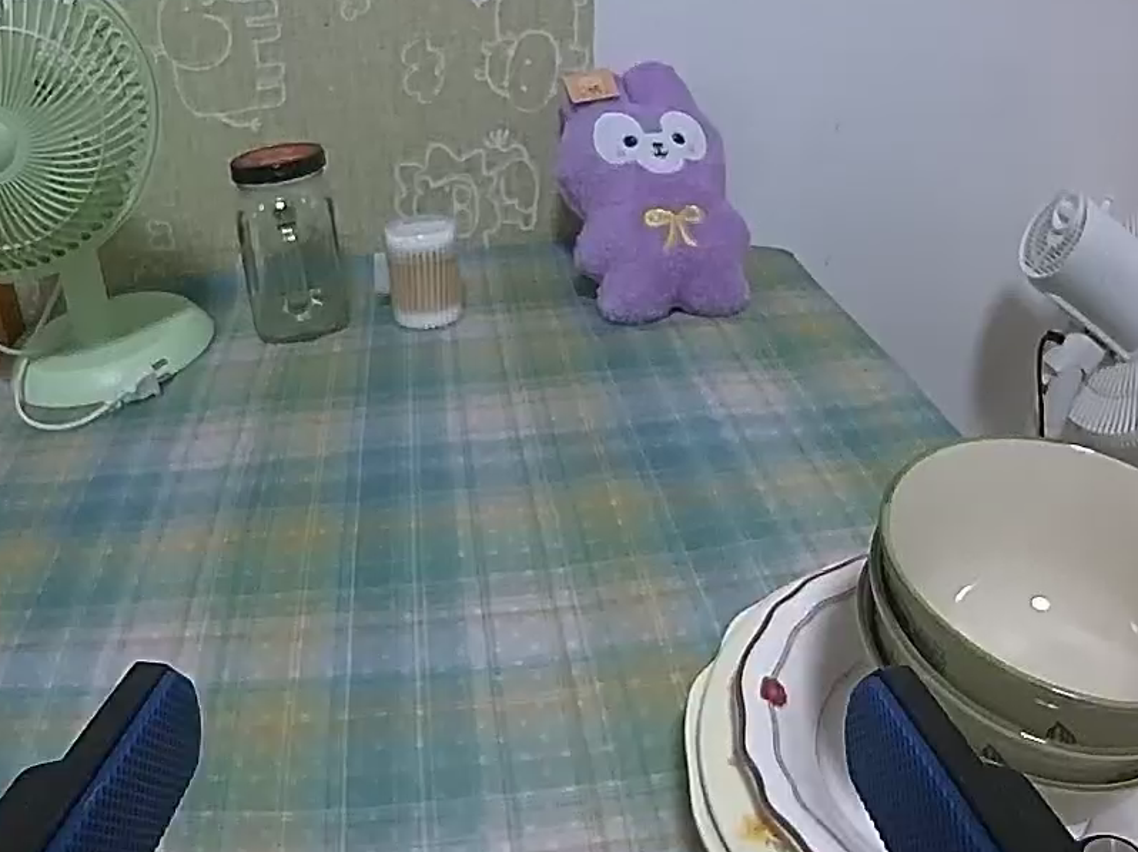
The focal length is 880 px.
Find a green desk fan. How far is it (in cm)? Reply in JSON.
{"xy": [7, 110], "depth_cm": 44.4}
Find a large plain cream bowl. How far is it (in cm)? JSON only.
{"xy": [1068, 591], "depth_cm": 25.2}
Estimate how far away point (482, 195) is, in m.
0.759
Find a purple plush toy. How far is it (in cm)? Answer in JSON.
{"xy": [641, 161], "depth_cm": 64.4}
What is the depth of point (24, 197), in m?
0.476
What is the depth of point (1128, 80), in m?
0.729
